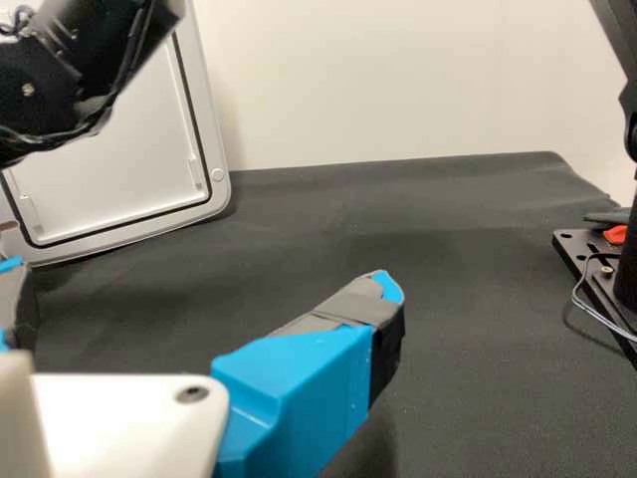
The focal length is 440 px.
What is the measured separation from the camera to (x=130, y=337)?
1.199 ft

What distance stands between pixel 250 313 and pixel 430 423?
0.573 feet

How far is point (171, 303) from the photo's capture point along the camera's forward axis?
0.40 m

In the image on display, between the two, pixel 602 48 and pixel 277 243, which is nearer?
pixel 277 243

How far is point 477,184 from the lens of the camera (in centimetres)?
59.0

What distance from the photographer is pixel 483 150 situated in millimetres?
689

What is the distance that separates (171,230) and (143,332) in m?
0.20

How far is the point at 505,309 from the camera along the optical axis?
1.148 ft

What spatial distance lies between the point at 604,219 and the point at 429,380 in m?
0.26

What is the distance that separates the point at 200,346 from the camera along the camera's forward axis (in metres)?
0.34

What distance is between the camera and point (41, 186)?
1.526 feet

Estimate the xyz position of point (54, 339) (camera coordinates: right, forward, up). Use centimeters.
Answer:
(-21.6, 37.3, -8.1)

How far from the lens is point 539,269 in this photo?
39.6 centimetres

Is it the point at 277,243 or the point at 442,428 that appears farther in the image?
the point at 277,243

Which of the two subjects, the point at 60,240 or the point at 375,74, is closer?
the point at 60,240

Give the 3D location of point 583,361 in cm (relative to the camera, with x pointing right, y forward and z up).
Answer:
(17.3, 29.3, -7.9)

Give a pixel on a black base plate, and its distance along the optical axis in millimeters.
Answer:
(597,254), 382 millimeters

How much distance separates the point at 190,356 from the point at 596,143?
2.134ft
